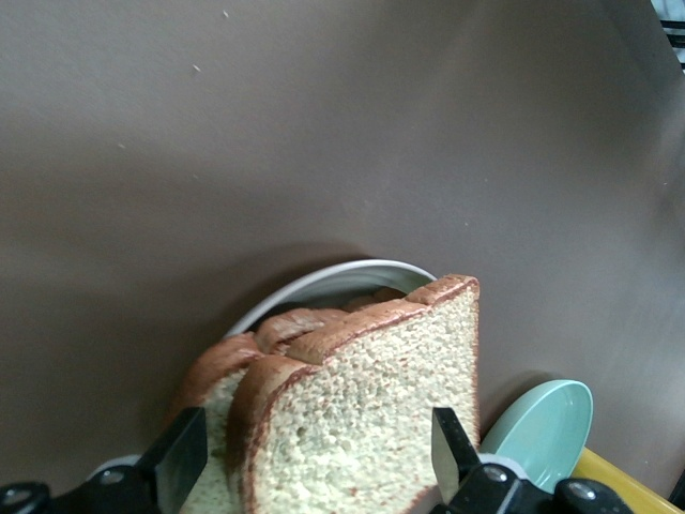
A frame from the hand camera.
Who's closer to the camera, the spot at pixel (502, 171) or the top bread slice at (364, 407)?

the top bread slice at (364, 407)

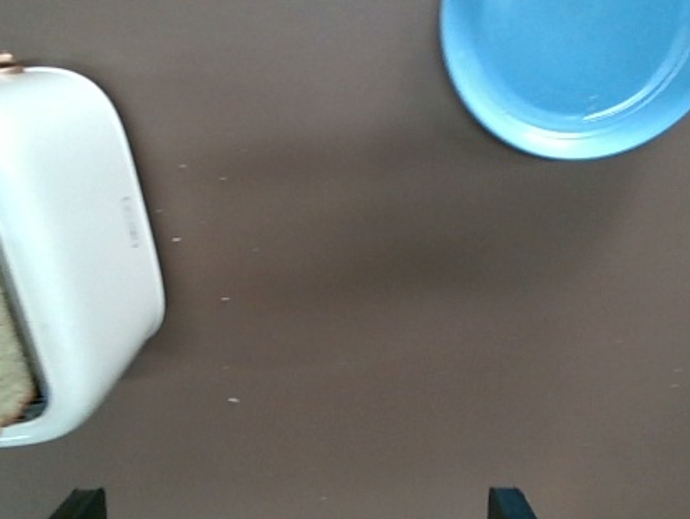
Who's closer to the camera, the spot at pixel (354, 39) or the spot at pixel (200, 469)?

the spot at pixel (354, 39)

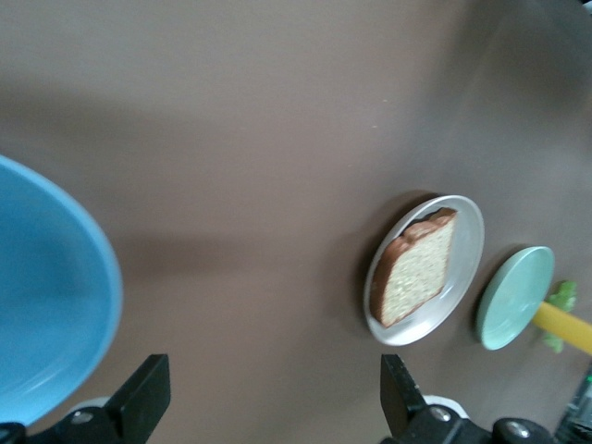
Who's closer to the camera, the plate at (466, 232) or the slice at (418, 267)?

the slice

